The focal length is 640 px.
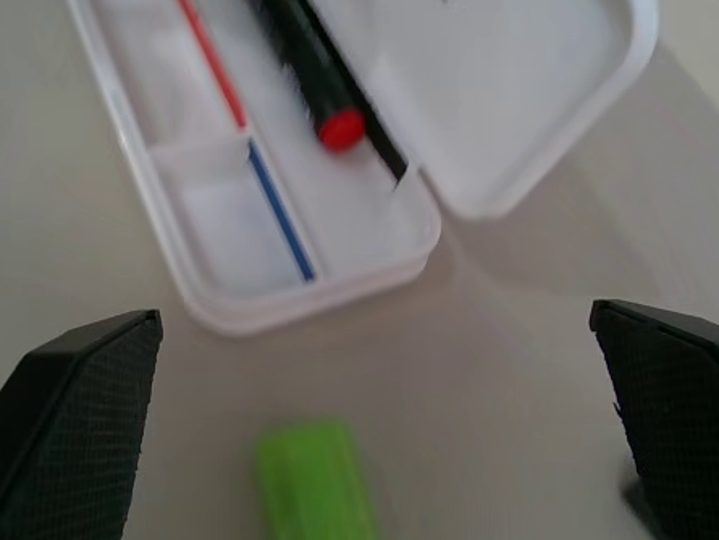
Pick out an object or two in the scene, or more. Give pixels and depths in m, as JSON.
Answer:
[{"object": "red marker", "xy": [296, 31], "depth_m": 0.241}]

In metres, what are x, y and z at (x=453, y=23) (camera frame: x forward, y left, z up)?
(0.203, -0.030, 0.078)

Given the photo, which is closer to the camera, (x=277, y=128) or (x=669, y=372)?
(x=669, y=372)

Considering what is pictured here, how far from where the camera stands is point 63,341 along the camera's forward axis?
0.258 ft

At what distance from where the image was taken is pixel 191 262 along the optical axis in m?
0.19

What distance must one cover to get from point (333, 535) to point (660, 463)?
0.10 meters

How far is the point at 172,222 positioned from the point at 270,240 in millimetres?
33

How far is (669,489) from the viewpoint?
8.1 centimetres

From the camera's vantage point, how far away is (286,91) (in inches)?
9.68

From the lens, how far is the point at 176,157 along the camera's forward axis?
0.21 metres

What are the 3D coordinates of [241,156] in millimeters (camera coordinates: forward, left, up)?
(223, 41, 40)

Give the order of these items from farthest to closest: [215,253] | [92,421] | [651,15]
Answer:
[215,253] > [651,15] > [92,421]

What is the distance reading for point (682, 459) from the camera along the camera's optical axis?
79mm

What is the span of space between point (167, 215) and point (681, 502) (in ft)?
0.54

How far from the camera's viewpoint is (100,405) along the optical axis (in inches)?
2.98

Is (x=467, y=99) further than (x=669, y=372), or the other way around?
(x=467, y=99)

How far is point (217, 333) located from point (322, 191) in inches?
2.63

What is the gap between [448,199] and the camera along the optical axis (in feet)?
0.72
